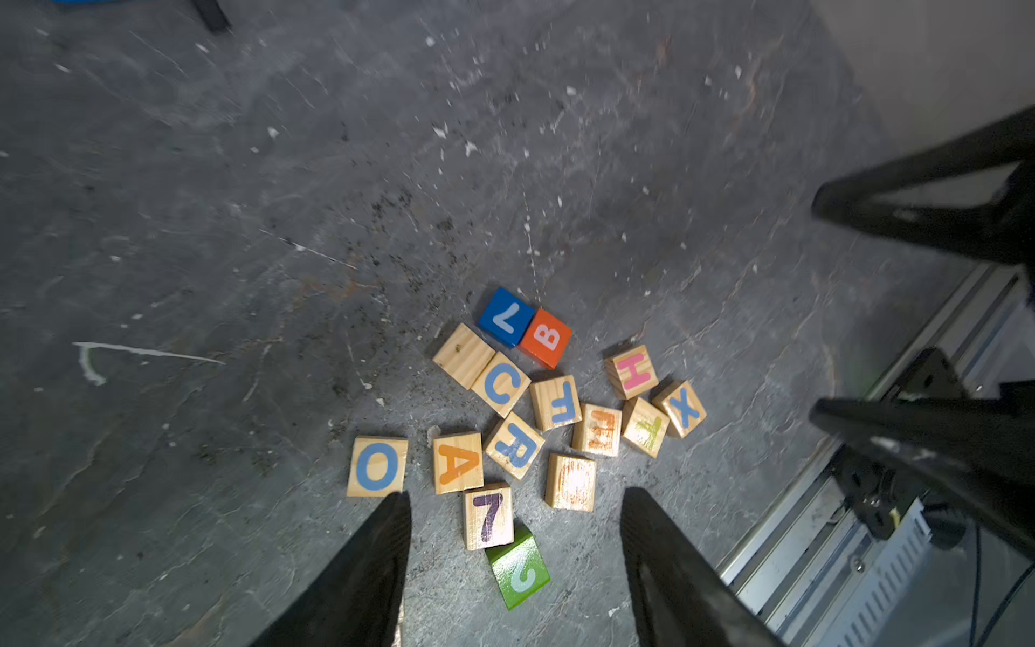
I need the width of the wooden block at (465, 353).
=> It's about 2.9 centimeters across.
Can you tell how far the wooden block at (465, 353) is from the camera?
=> 23.4 centimeters, roughly.
